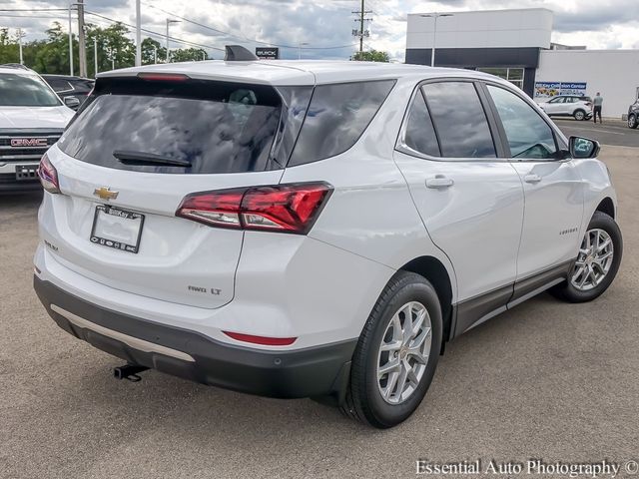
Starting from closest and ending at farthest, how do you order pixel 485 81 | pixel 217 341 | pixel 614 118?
1. pixel 217 341
2. pixel 485 81
3. pixel 614 118

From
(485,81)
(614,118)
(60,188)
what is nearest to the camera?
(60,188)

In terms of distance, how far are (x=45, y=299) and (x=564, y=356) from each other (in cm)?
316

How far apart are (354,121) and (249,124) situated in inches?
21.3

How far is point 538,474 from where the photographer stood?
3.02 m

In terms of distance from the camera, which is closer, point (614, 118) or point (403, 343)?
point (403, 343)

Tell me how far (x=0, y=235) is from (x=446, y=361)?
545 cm

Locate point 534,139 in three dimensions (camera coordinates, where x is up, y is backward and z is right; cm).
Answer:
(68, -456, 147)

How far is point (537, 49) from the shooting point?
5103 centimetres

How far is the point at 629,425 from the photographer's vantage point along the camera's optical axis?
11.3 feet

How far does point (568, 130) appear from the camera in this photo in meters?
32.0

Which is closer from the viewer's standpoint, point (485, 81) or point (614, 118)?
point (485, 81)

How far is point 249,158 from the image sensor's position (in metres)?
2.75

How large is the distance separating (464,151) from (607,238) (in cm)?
230

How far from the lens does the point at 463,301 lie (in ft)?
12.4

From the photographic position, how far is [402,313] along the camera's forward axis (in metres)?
3.29

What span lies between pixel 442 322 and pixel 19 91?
8.59 metres

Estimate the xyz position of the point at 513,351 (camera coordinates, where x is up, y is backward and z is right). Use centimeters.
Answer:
(-74, -442, 128)

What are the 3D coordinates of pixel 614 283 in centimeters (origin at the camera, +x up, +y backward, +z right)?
(-40, -600, 265)

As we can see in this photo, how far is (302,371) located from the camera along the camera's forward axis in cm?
278

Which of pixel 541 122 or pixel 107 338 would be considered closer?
pixel 107 338

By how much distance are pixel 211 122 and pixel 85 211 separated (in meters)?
0.78

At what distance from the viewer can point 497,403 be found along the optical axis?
3652mm
